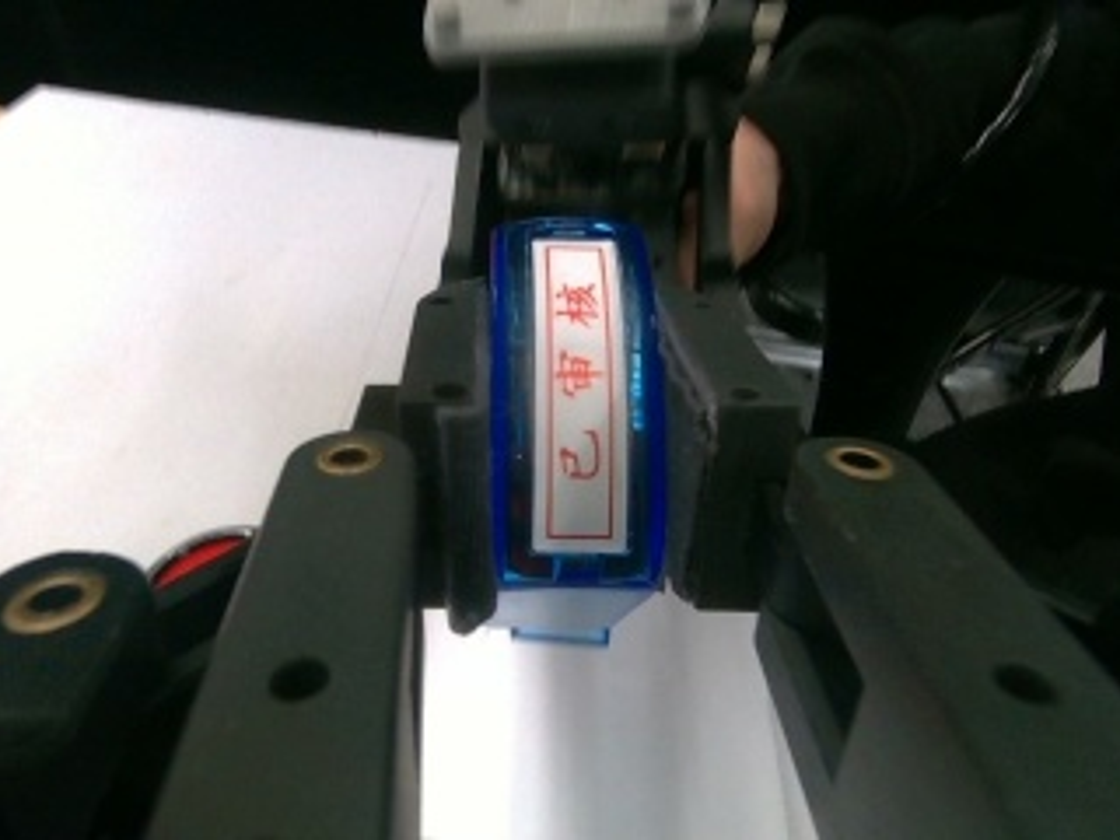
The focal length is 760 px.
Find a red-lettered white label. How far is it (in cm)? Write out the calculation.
Location: (579, 470)
Edge pixels: (581, 243), (581, 551)
Span in pixels = 551 - 243 = 308 px
Real span: about 4.3 cm
Distance = focal length * real span / span in pixels = 760 * 4.3 / 308 = 10.6 cm
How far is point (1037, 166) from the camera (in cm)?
34.3
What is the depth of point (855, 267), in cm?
42.7
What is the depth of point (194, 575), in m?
0.08
